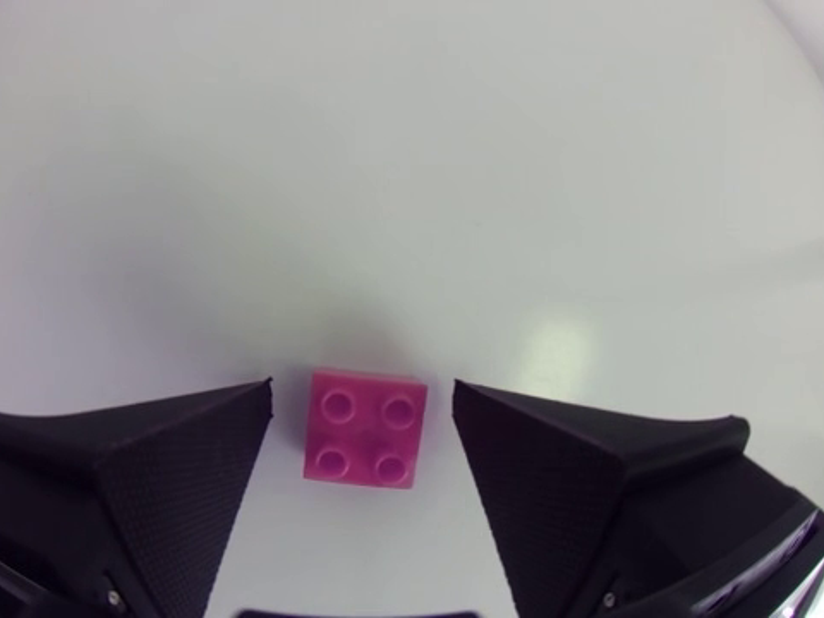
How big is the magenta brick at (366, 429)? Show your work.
Real size ≈ 3.1 cm
Endpoints: (307, 423), (420, 435)
Size in the image = √((420 - 307)² + (435 - 423)²) = 114 px
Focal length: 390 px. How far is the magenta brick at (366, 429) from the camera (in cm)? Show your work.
Distance = focal length × real size / size in the image = 390 × 3.1 / 114 = 10.6 cm
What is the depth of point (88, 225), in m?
0.125
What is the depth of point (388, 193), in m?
0.129
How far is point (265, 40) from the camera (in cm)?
13.6
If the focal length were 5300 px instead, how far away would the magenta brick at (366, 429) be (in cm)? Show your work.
Distance = focal length × real size / size in the image = 5300 × 3.1 / 114 = 144.1 cm
